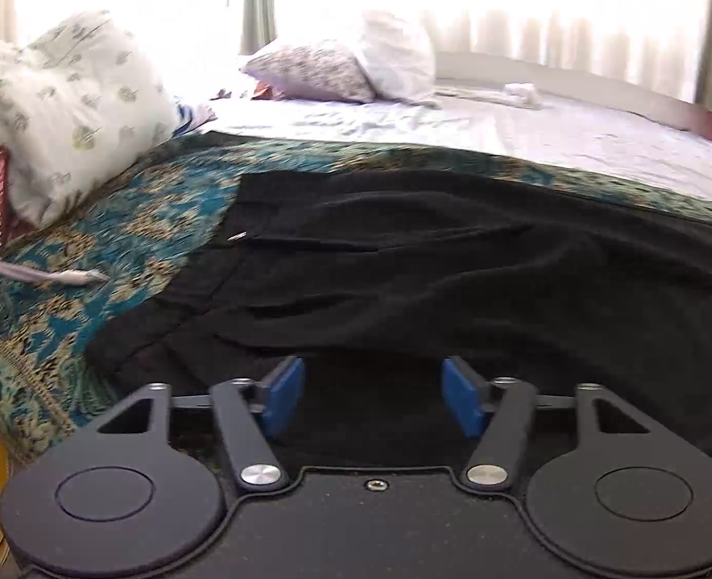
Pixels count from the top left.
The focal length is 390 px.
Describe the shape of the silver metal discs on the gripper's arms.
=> Round and flat
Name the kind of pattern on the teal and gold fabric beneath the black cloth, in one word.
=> Floral
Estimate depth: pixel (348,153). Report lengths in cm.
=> 58.3 cm.
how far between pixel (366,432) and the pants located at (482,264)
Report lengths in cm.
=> 16.7 cm.
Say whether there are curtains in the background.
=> Yes, there are curtains in the background.
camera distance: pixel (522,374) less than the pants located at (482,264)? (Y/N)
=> Y.
